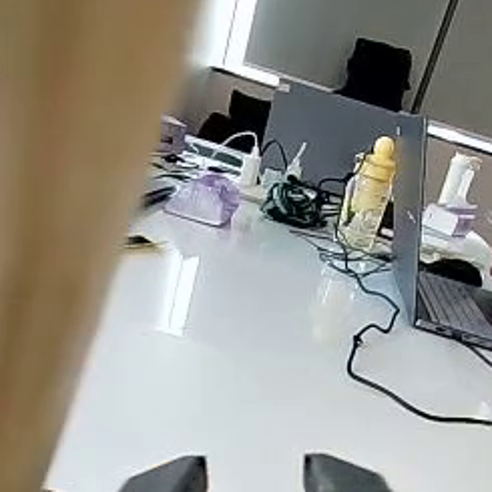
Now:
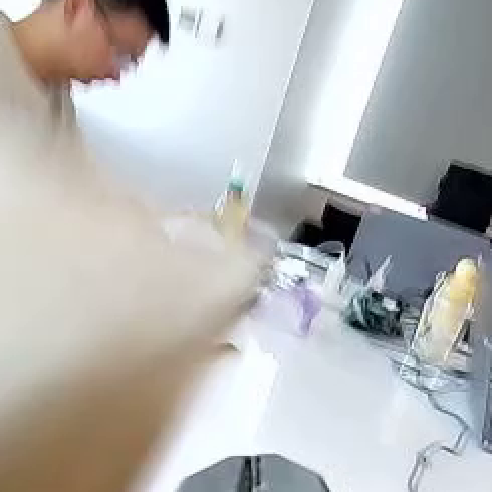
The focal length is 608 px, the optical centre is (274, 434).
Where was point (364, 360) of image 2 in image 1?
[288, 249]
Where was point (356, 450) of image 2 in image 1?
[290, 337]
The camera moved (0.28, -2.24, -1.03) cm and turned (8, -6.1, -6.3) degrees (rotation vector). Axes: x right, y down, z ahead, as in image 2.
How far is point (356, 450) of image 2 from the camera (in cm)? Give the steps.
In image 1: (290, 337)
Lens distortion: small
Corrected for the turn = (290, 337) rotated by (-8, 6.1, 6.3) degrees = (360, 428)
Disparity in y = 428 − 450 = -22 px
Pixels from centre = 428 − 434 = -6 px
Depth = (focal length × move down − pixels from centre × move ahead) / disparity = (608 × (-2.24) − (-6) × (-1.03)) / (-22) = (-1361.92 − 6.18) / (-22) = -1368.1 / (-22) = 62.2 cm
